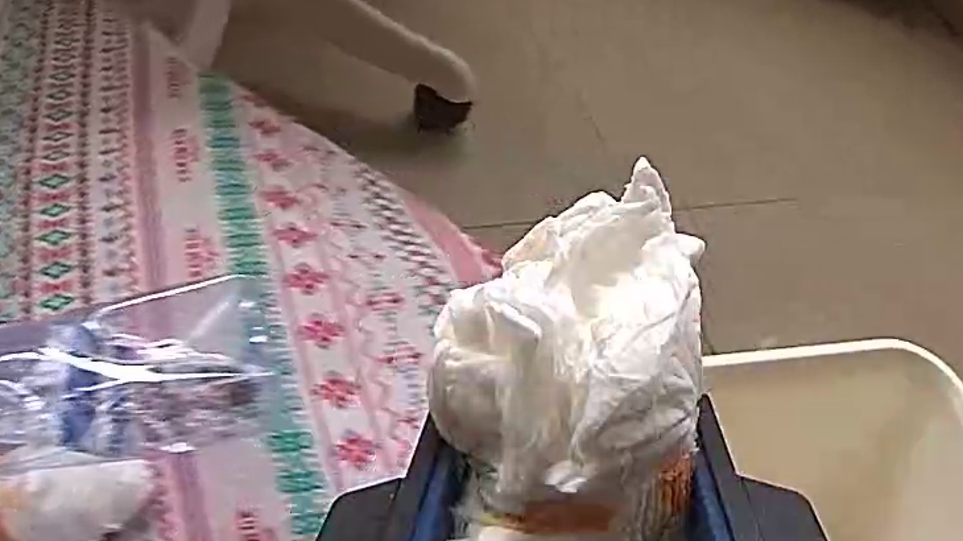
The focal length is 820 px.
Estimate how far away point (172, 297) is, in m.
0.261
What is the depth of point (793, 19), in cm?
125.8
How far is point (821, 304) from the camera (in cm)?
83.0
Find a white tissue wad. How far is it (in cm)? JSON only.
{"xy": [569, 367], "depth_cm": 9.2}
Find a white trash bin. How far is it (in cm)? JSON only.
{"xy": [876, 433], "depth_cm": 43.9}
